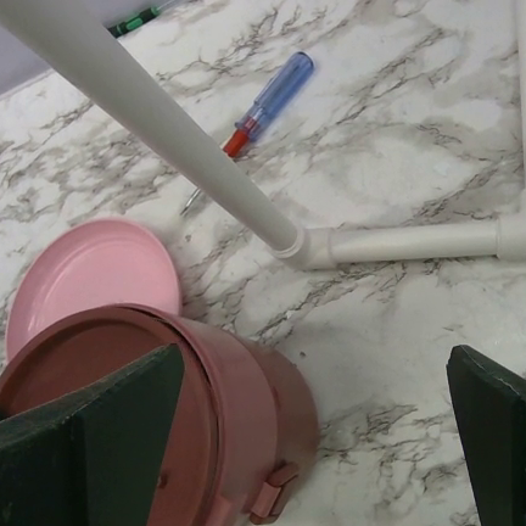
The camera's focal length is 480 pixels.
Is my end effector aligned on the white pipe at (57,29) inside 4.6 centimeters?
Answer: No.
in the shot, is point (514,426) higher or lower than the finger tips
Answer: Lower.
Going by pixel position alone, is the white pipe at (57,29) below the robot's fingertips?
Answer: No.
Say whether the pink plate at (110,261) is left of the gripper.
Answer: Yes.
